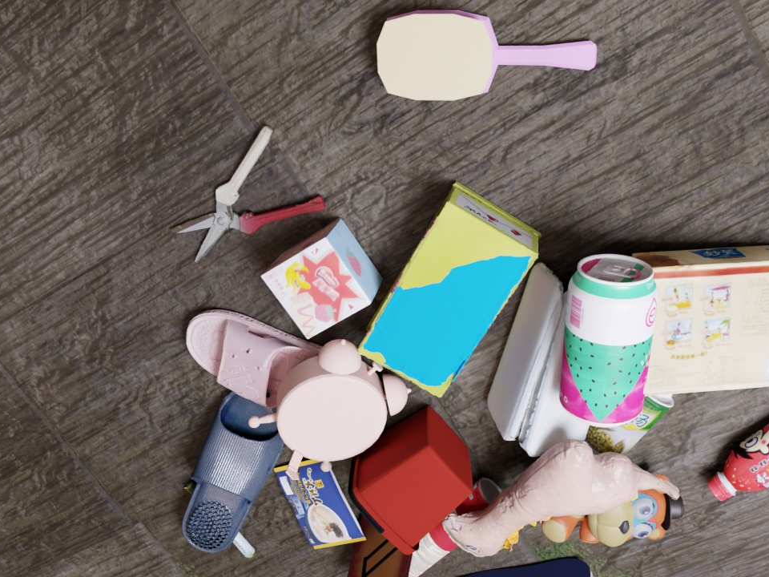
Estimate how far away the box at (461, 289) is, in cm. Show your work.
Edges: (502, 209), (401, 376)
Physical size parallel to the image plane ≈ 22.5 cm
Apparent size = √((502 - 401)² + (376 - 209)²) = 195 px
Focal length ≈ 740 px
Distance from the camera = focal length · physical size / apparent size = 740 · 22.5 / 195 = 85.4 cm
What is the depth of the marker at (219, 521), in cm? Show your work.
Edges: (211, 484), (211, 552)
Physical size parallel to the image plane ≈ 9.7 cm
Apparent size = 552 - 484 = 68 px
Distance from the camera = focal length · physical size / apparent size = 740 · 9.7 / 68 = 105.6 cm
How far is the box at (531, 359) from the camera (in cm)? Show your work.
Edges: (538, 263), (571, 439)
Physical size parallel to the image plane ≈ 20.9 cm
Apparent size = √((571 - 538)² + (439 - 263)²) = 179 px
Distance from the camera = focal length · physical size / apparent size = 740 · 20.9 / 179 = 86.4 cm
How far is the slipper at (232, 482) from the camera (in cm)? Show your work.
Edges: (261, 405), (197, 548)
Physical size parallel to the image plane ≈ 20.8 cm
Apparent size = √((261 - 197)² + (548 - 405)²) = 157 px
Distance from the camera = focal length · physical size / apparent size = 740 · 20.8 / 157 = 98.0 cm
